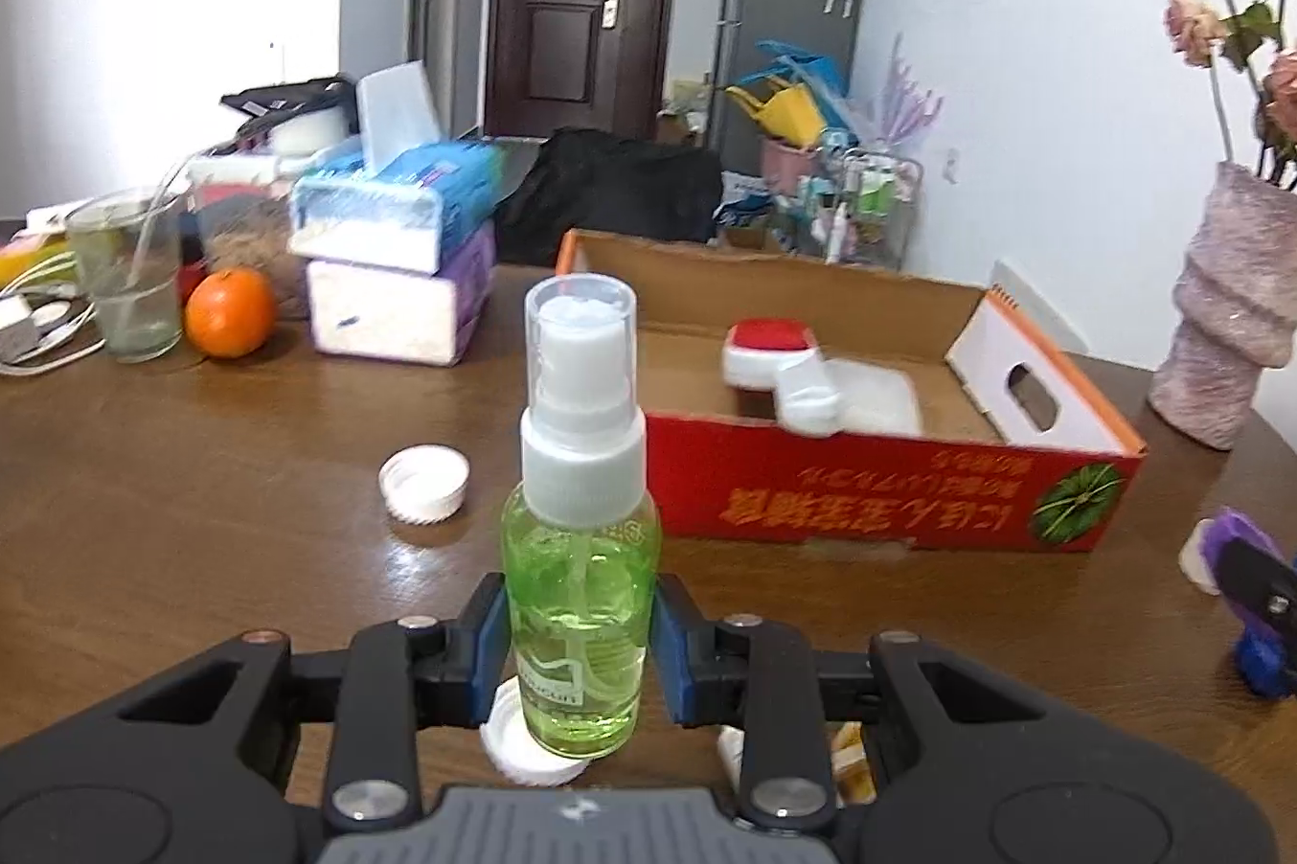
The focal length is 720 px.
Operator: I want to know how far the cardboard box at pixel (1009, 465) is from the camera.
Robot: I'd estimate 30.2cm.
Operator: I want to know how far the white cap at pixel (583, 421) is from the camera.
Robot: I'd estimate 10.9cm.
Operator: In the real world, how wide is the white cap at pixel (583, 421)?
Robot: 1.6cm, roughly.
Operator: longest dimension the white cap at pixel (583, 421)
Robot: Best guess, 4.1cm.
